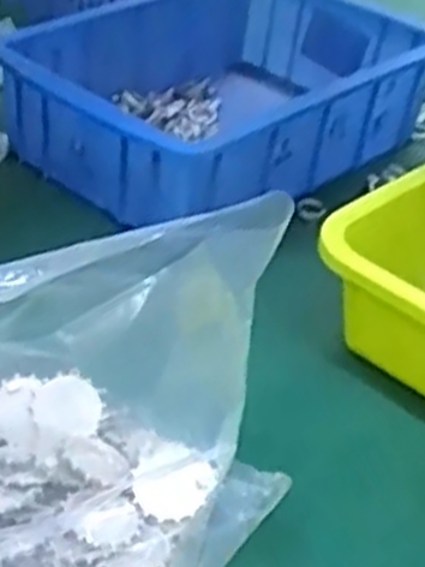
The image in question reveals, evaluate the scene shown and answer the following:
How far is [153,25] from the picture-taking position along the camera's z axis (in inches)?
30.58

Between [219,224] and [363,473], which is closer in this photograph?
[219,224]

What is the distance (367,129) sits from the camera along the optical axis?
0.718 meters

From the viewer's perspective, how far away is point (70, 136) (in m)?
0.635

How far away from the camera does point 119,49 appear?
2.517 ft

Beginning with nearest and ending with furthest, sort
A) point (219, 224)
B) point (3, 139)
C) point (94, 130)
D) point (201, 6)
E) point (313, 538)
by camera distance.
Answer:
point (219, 224) → point (313, 538) → point (94, 130) → point (3, 139) → point (201, 6)

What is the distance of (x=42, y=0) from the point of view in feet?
2.882

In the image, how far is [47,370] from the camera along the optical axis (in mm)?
414

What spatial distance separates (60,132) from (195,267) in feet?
1.041

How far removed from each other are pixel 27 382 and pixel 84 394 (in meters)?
0.027

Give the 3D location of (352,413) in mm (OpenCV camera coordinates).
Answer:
(77, 73, 515)

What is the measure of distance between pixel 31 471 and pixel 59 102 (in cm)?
31.5

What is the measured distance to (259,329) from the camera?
538mm

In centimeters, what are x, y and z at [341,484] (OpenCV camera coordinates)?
(6.6, 10.3, 47.0)

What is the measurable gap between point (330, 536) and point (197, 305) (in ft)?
0.491

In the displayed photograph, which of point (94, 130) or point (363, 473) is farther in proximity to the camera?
point (94, 130)

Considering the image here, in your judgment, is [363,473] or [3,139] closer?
[363,473]

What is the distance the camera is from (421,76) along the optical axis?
0.735 metres

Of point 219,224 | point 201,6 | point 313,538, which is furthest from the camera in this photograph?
point 201,6

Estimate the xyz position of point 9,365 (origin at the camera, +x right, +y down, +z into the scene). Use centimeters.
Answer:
(-9.1, 3.7, 40.7)

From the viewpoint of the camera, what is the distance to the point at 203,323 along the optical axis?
36.8 centimetres

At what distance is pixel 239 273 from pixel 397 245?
0.234 meters

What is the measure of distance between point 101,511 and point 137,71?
0.516 m
